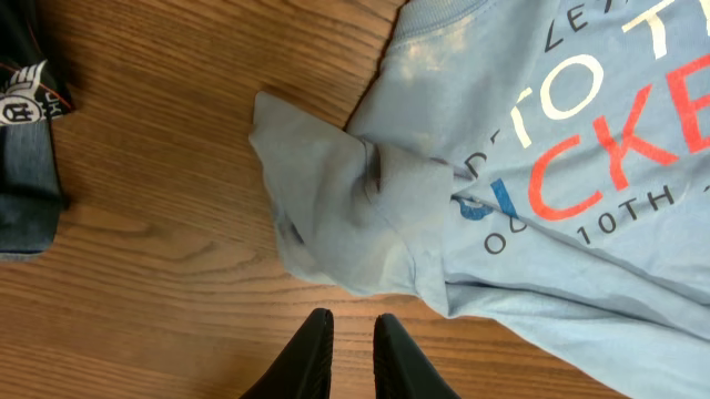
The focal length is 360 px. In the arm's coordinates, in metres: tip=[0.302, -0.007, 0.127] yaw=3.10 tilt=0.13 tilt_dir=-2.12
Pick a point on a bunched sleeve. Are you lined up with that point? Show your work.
Bunched sleeve: pixel (327, 205)
Spot straight below the gripper: (341, 187)
Error right in the picture ≈ -0.009 m
Error up in the picture ≈ -0.010 m
Picture right, in the arm's axes = (cos(yaw), sin(yaw)) = (cos(3.10), sin(3.10)) = (-0.999, 0.042)
Picture up, in the arm's axes = (-sin(yaw), cos(yaw)) = (-0.042, -0.999)
Move = error right × picture right + error up × picture up = -0.009 × (-0.999, 0.042) + (-0.010) × (-0.042, -0.999) = (0.009, 0.010) m
Target = tip + move = (0.302, -0.007) + (0.009, 0.010) = (0.311, 0.003) m
Length of the move = √(0.009² + 0.010²) = 0.013 m
Lined up (within 0.02 m)? 0.013 < 0.02, so yes
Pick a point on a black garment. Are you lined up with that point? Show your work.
Black garment: pixel (28, 78)
Spot straight below the gripper: (341, 187)
Error right in the picture ≈ -0.145 m
Error up in the picture ≈ 0.061 m
Picture right, in the arm's axes = (cos(yaw), sin(yaw)) = (cos(3.10), sin(3.10)) = (-0.999, 0.042)
Picture up, in the arm's axes = (-sin(yaw), cos(yaw)) = (-0.042, -0.999)
Move = error right × picture right + error up × picture up = -0.145 × (-0.999, 0.042) + 0.061 × (-0.042, -0.999) = (0.142, -0.067) m
Target = tip + move = (0.302, -0.007) + (0.142, -0.067) = (0.444, -0.074) m
Length of the move = √(0.142² + (-0.067)²) = 0.157 m
Lined up (within 0.02 m)? 0.157 ≥ 0.02, so no
